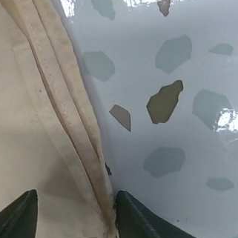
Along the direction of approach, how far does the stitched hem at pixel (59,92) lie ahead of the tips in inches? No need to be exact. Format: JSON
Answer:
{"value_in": 1}
